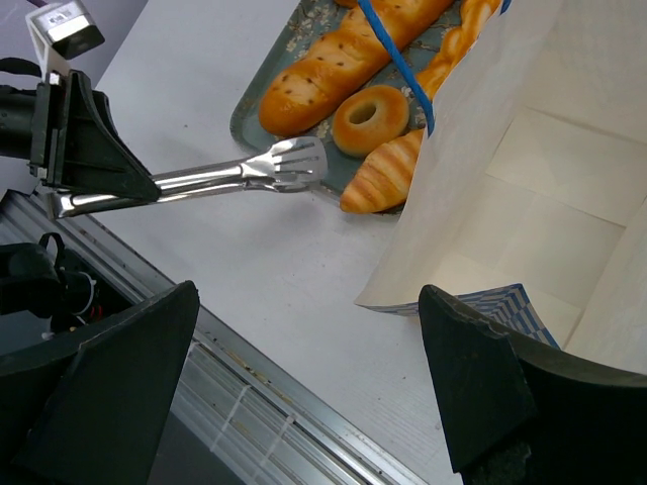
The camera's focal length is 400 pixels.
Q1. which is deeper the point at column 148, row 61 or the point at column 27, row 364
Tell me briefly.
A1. That's the point at column 148, row 61.

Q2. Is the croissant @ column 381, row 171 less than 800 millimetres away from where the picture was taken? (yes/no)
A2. yes

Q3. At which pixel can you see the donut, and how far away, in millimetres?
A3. column 370, row 118, 483 millimetres

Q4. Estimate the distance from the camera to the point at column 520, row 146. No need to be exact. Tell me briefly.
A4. Around 443 millimetres.

